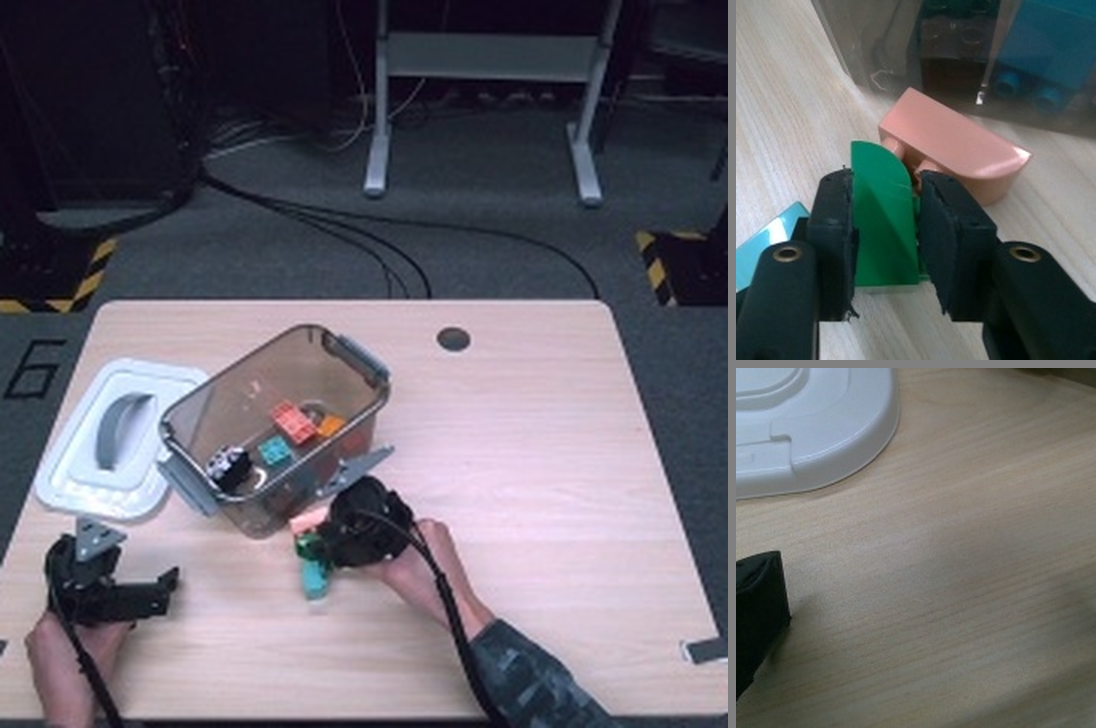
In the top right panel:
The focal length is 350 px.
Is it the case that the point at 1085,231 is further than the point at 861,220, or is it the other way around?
the point at 1085,231

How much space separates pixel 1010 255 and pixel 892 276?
30 mm

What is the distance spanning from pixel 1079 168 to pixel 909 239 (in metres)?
0.090

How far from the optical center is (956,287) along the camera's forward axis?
3.01 inches

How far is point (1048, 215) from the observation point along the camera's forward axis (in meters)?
0.142

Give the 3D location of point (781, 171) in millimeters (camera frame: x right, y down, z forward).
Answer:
(-60, -4, 148)

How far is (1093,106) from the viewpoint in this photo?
141 millimetres

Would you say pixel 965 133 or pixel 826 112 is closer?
pixel 965 133

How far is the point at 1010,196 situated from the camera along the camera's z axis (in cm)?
14.5

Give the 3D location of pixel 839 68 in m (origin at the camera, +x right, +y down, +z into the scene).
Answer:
(-0.039, -0.056, 0.169)

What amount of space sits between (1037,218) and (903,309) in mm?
61

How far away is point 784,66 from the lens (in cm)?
17.0

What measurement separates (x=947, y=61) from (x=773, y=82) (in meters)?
0.091

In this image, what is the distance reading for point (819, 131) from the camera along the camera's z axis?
6.14 inches

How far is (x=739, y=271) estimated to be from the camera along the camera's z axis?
85 millimetres

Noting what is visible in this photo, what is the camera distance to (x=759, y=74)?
169 millimetres

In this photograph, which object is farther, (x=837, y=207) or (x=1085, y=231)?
(x=1085, y=231)

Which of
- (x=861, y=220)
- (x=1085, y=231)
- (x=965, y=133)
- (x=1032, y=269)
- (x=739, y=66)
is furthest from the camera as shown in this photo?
(x=739, y=66)

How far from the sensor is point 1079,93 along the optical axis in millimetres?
137

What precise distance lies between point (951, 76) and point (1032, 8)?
0.038m

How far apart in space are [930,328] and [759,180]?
0.308 ft

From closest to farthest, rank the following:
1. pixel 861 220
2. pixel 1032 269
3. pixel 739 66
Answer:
1. pixel 1032 269
2. pixel 861 220
3. pixel 739 66

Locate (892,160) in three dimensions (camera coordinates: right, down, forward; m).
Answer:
(-0.007, -0.006, 0.103)
